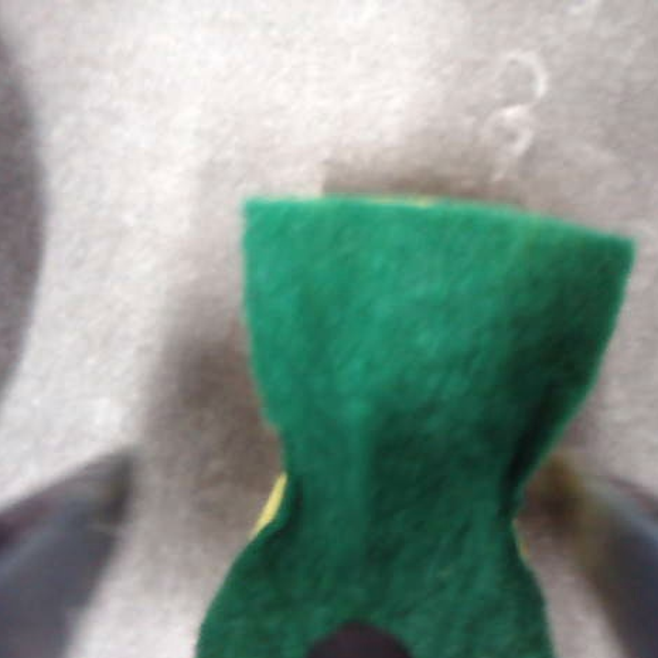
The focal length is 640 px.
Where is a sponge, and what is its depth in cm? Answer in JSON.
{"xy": [429, 336], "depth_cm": 10.0}
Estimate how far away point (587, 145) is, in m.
0.14
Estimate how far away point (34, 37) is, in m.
0.15
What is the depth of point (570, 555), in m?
0.13
